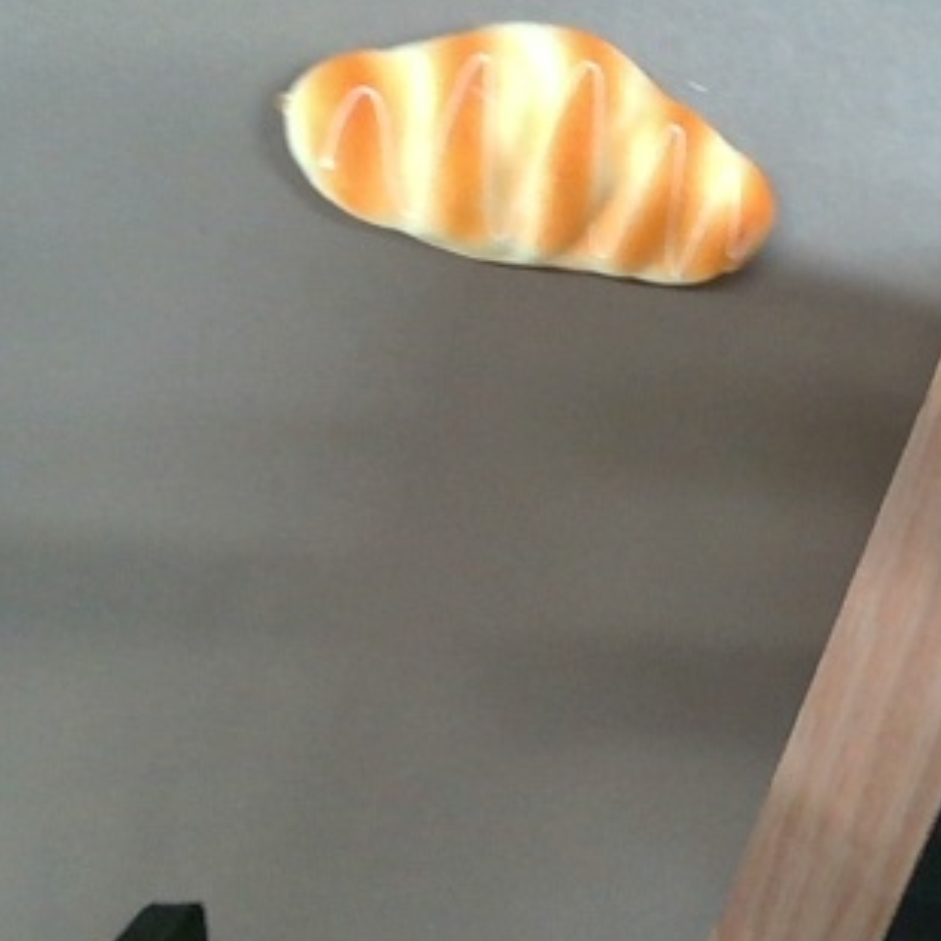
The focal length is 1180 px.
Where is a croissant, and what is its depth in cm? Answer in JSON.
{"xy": [529, 156], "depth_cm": 29.8}
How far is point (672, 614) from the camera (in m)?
0.386
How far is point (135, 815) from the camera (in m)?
0.359
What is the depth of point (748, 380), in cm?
37.0
